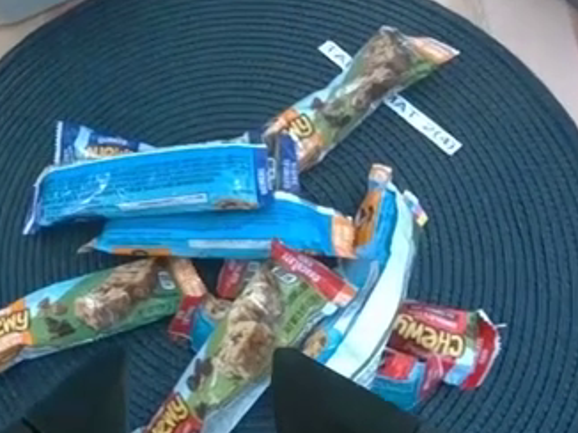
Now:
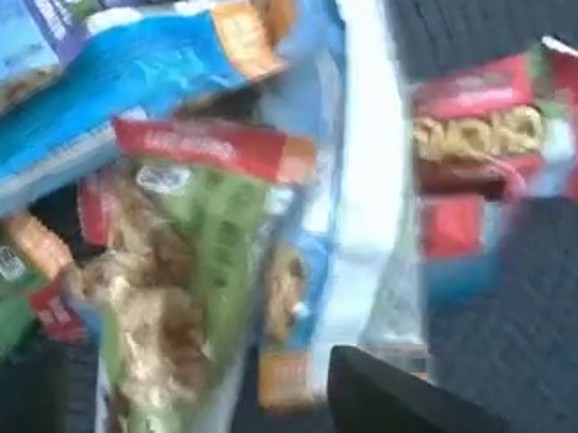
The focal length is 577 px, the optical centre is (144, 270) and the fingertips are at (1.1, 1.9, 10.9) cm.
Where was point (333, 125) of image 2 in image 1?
[366, 290]
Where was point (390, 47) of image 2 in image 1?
[406, 273]
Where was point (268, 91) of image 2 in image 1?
[341, 265]
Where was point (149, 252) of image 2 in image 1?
[263, 302]
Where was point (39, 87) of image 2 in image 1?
[241, 208]
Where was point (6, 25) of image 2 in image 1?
[241, 176]
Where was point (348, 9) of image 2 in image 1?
[394, 248]
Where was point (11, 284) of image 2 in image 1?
[165, 291]
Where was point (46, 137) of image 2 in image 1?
[231, 231]
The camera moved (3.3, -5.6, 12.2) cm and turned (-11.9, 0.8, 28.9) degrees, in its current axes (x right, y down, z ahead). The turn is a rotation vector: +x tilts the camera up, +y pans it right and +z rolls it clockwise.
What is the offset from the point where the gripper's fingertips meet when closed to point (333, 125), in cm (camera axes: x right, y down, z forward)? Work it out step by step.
In image 1: (366, 290)
Lens distortion: small
Without the rotation = (366, 290) rotated by (11.9, -0.8, -28.9) degrees = (316, 62)
Disparity in y = 62 − 125 = -63 px
Pixels from centre = 62 − 270 = -208 px
Depth = (focal length × move down − pixels from centre × move ahead) / disparity = (577 × (-5.6) − (-208) × 12.2) / (-63) = (-3231.2 − (-2537.6)) / (-63) = -693.6 / (-63) = 11.0 cm
Right of the camera = (x − centre x) × depth / focal length = (333 − 144) × 11.0 / 577 = 3.6 cm
Down from the camera = (y − centre y) × depth / focal length = (125 − 270) × 11.0 / 577 = -2.8 cm
Offset = (right, down, depth) − fingertips = (3.6, -2.8, 11.0) − (1.1, 1.9, 10.9) = (2.5, -4.7, 0.1) cm
Between the fingers? no
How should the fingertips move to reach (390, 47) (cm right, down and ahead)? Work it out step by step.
In image 1: (406, 273)
Lens distortion: small
Without the rotation = (406, 273) rotated by (11.9, -0.8, -28.9) degrees = (345, 25)
Disparity in x = 345 − 390 = -45 px
Pixels from centre = 345 − 144 = 201 px
Depth = (focal length × move right − pixels from centre × move ahead) / disparity = (577 × 3.3 − 201 × 12.2) / (-45) = (1904.1 − 2452.2) / (-45) = -548.1 / (-45) = 12.2 cm
Right of the camera = (x − centre x) × depth / focal length = (390 − 144) × 12.2 / 577 = 5.2 cm
Down from the camera = (y − centre y) × depth / focal length = (47 − 270) × 12.2 / 577 = -4.7 cm
Offset = (right, down, depth) − fingertips = (5.2, -4.7, 12.2) − (1.1, 1.9, 10.9) = (4.1, -6.6, 1.3) cm
Between the fingers? no
